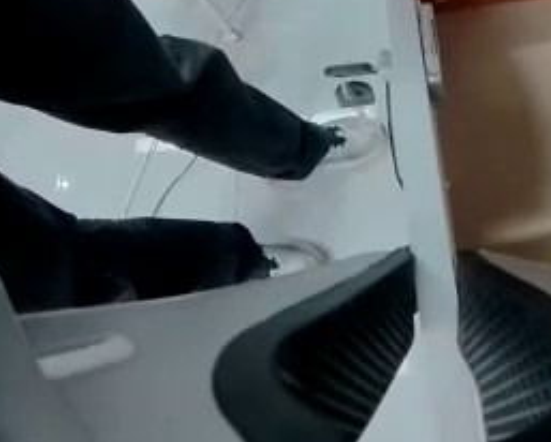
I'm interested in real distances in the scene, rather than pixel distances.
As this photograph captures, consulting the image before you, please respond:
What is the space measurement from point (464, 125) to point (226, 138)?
41.8 cm

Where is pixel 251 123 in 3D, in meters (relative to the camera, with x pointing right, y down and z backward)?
(-0.045, -0.159, -0.567)

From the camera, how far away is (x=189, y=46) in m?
0.494

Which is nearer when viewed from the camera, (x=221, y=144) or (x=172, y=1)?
(x=221, y=144)

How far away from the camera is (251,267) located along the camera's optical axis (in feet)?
2.367

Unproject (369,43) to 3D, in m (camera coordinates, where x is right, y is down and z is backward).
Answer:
(0.221, -0.460, -0.760)

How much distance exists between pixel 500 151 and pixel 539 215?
0.058m

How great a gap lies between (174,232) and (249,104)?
0.835 feet

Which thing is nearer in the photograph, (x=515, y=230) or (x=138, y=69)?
(x=515, y=230)

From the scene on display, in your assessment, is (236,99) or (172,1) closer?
(236,99)

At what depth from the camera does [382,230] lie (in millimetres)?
706

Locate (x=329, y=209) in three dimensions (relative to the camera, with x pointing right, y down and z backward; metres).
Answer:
(0.118, -0.024, -0.772)

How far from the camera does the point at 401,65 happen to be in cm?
11.0

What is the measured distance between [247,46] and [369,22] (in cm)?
39.4

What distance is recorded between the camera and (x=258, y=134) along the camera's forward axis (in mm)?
584

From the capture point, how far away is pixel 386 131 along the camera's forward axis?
27.55 inches

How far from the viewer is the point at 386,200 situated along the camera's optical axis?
0.705 m

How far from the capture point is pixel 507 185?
0.199 m

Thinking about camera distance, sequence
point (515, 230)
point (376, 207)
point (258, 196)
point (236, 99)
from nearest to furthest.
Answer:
1. point (515, 230)
2. point (236, 99)
3. point (376, 207)
4. point (258, 196)

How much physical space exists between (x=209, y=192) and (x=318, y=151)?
14.77 inches

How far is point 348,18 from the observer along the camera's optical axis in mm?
800

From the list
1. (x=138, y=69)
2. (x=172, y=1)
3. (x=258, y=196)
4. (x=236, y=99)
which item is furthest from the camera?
(x=172, y=1)

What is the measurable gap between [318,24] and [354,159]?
1.454 feet
